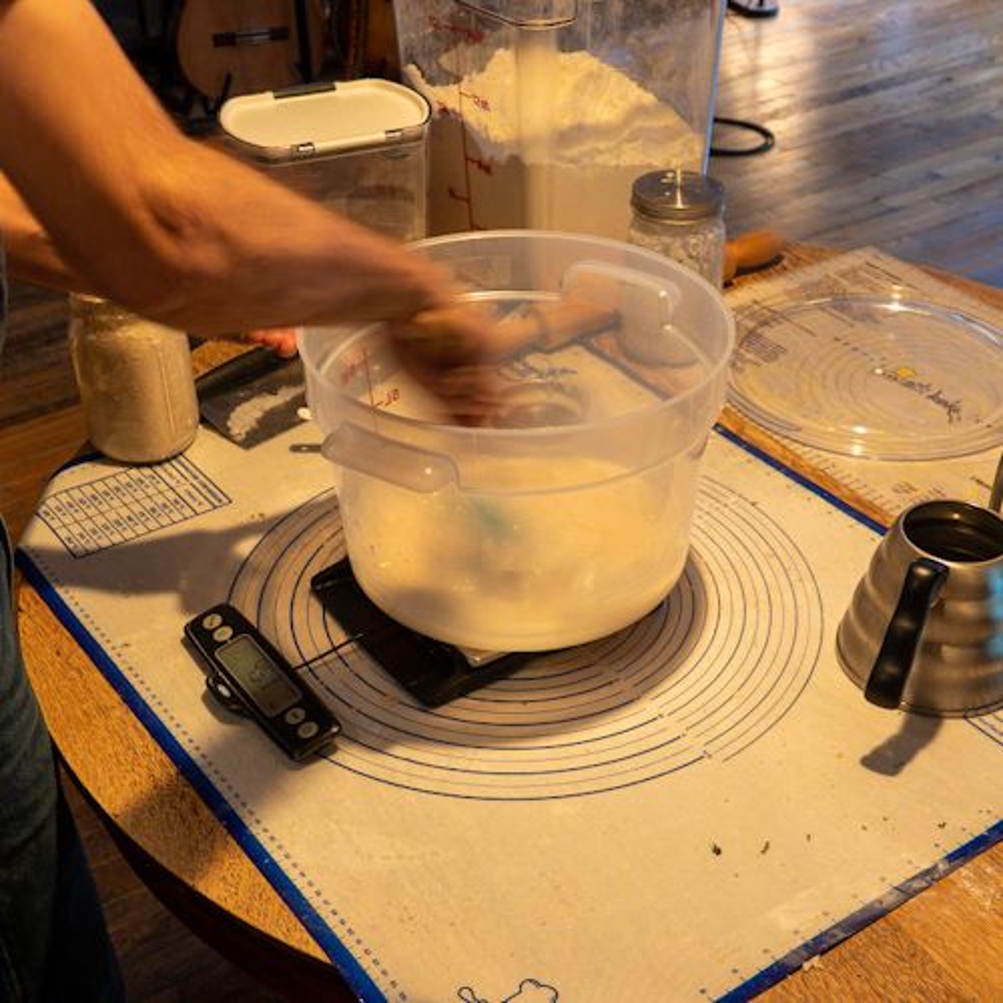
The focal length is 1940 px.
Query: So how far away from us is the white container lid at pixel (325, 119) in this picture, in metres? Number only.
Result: 1.84
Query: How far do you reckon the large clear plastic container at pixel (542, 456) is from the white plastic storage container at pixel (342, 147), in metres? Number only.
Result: 0.57
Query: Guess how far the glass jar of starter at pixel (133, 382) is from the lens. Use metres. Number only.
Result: 1.56
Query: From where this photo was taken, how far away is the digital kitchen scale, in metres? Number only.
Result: 1.39
